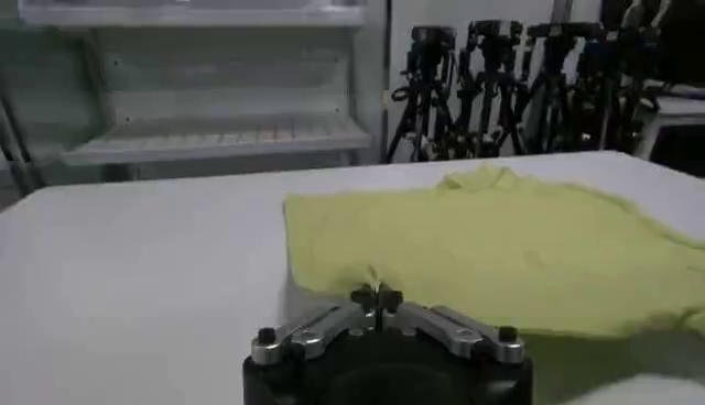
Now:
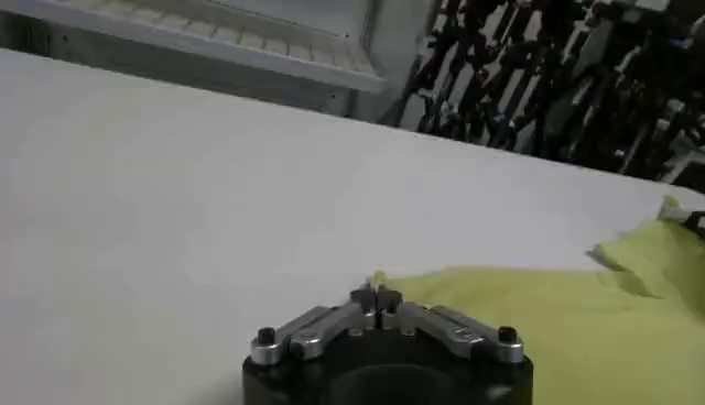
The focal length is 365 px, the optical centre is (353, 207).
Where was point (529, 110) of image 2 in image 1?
[503, 124]
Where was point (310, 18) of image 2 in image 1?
[305, 106]
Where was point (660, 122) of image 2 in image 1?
[621, 100]
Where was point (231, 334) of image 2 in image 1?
[279, 265]
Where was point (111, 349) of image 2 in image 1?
[234, 274]
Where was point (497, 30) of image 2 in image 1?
[442, 75]
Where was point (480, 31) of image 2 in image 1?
[436, 78]
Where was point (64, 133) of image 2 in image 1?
[184, 211]
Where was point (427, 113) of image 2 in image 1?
[415, 150]
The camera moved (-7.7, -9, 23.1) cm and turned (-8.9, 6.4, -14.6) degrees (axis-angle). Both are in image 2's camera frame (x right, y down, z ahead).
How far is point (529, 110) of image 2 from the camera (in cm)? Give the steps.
In image 1: (503, 124)
Lens distortion: small
Without the rotation = (503, 124) rotated by (8.9, -6.4, 14.6) degrees = (485, 103)
Shift in x = 485 - 529 = -44 px
Pixels from centre = 485 - 353 = 132 px
Depth = (focal length * move right - pixels from centre * move ahead) / shift = (365 * (-7.7) - 132 * 23.1) / (-44) = (-2810.5 - 3049.2) / (-44) = -5859.7 / (-44) = 133.2 cm
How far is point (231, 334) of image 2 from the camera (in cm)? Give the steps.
In image 1: (279, 265)
Lens distortion: small
Without the rotation = (279, 265) rotated by (8.9, -6.4, 14.6) degrees = (231, 183)
Shift in y = 183 - 334 = -151 px
Pixels from centre = 183 - 207 = -24 px
Depth = (focal length * move down - pixels from centre * move ahead) / shift = (365 * (-9) - (-24) * 23.1) / (-151) = (-3285 - (-554.4)) / (-151) = -2730.6 / (-151) = 18.1 cm
